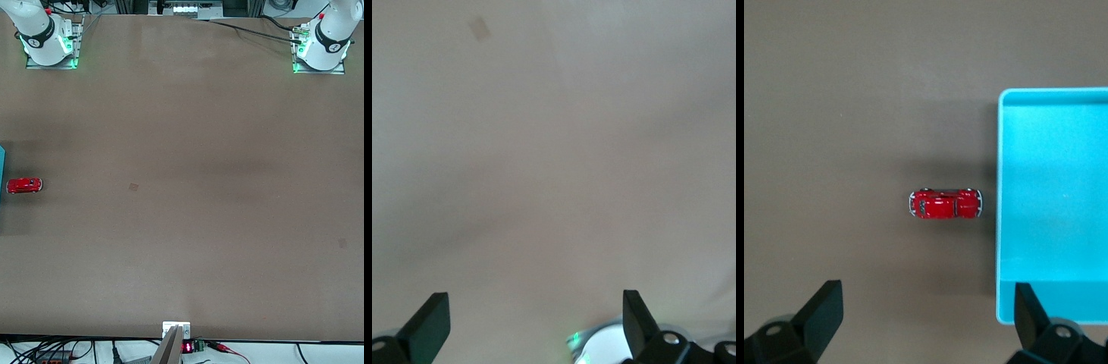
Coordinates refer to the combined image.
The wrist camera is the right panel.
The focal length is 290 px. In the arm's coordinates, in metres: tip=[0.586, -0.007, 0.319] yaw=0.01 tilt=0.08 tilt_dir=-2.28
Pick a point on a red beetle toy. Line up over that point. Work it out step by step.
Red beetle toy: at (945, 205)
Where the gripper would land: (951, 186)
Gap right in the image ≈ -0.008 m
Gap up in the image ≈ -0.022 m
Image right, in the arm's axes = (cos(yaw), sin(yaw)) = (cos(0.01), sin(0.01)) = (1.000, 0.010)
Image up, in the arm's axes = (-sin(yaw), cos(yaw)) = (-0.010, 1.000)
Move = gap right · image right + gap up · image up = -0.008 · (1.000, 0.010) + (-0.022) · (-0.010, 1.000) = (-0.008, -0.022) m
Goal = tip + move = (0.586, -0.007) + (-0.008, -0.022) = (0.578, -0.029) m
Distance to move = √((-0.008)² + (-0.022)²) = 0.023 m
Lined up before moving (within 0.02 m)? 0.023 ≥ 0.02, so no
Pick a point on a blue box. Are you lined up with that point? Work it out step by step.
Blue box: at (1062, 197)
Where the gripper would land: (951, 186)
Gap right in the image ≈ 0.179 m
Gap up in the image ≈ -0.020 m
Image right, in the arm's axes = (cos(yaw), sin(yaw)) = (cos(0.01), sin(0.01)) = (1.000, 0.010)
Image up, in the arm's axes = (-sin(yaw), cos(yaw)) = (-0.010, 1.000)
Move = gap right · image right + gap up · image up = 0.179 · (1.000, 0.010) + (-0.020) · (-0.010, 1.000) = (0.179, -0.018) m
Goal = tip + move = (0.586, -0.007) + (0.179, -0.018) = (0.765, -0.025) m
Distance to move = √(0.179² + (-0.018)²) = 0.180 m
Lined up (within 0.02 m)? 0.180 ≥ 0.02, so no
